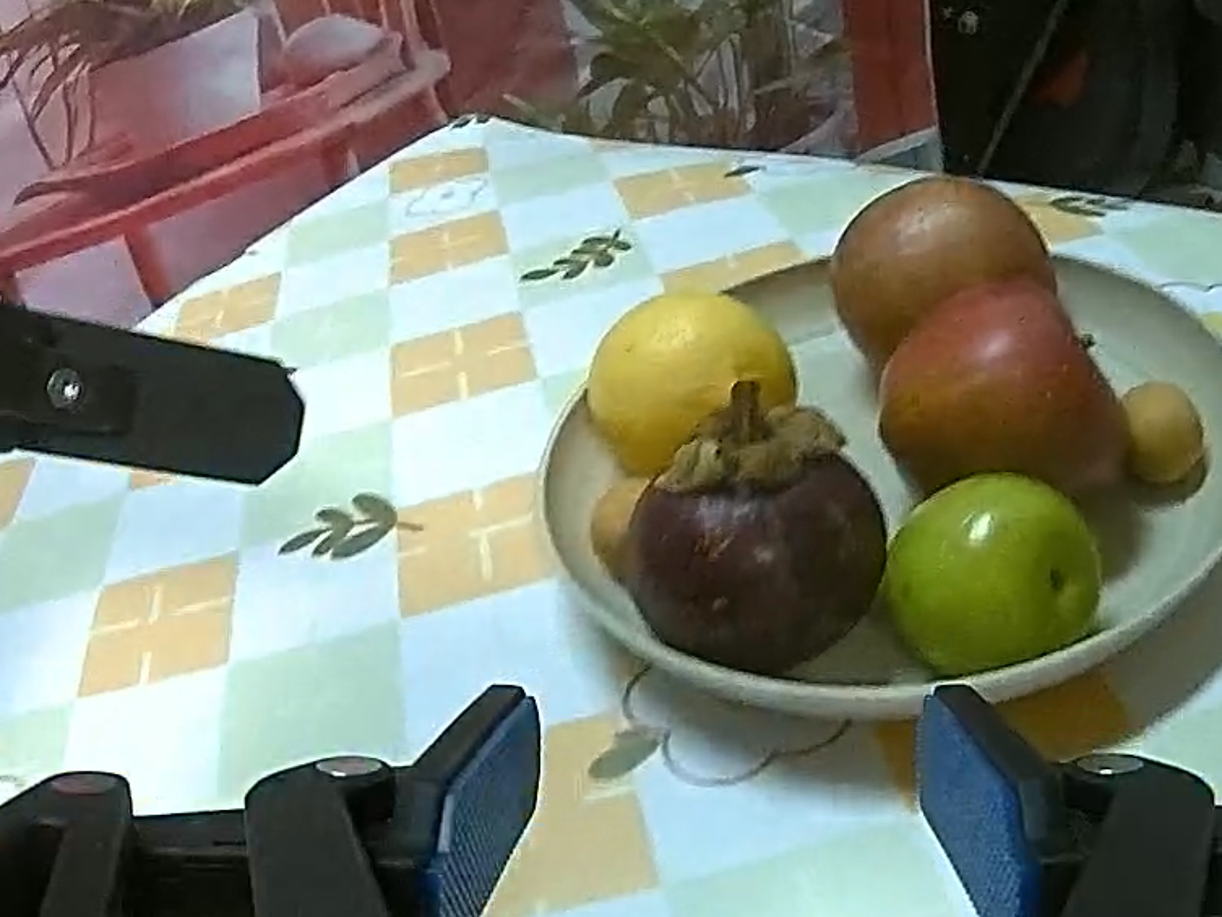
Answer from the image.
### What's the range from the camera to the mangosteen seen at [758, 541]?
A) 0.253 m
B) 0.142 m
A

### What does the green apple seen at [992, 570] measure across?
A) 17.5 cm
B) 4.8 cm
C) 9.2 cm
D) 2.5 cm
B

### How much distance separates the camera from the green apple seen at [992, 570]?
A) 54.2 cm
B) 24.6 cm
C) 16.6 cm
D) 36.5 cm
B

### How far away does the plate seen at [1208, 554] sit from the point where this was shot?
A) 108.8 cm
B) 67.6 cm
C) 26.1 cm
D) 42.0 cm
C

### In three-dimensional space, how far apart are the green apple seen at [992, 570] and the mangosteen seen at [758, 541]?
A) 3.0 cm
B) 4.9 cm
B

